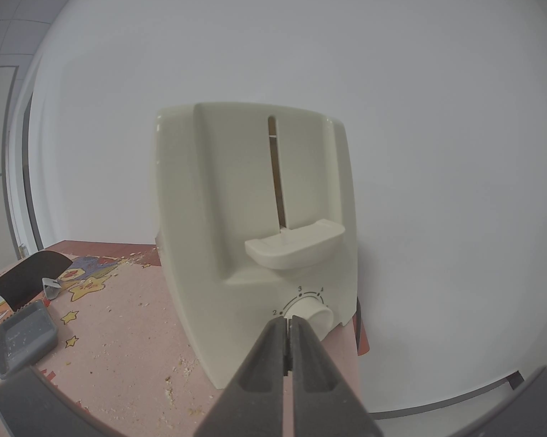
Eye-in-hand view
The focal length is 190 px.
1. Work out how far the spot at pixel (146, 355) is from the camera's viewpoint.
around 119 mm
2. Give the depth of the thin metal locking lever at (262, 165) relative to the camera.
thin metal locking lever not visible
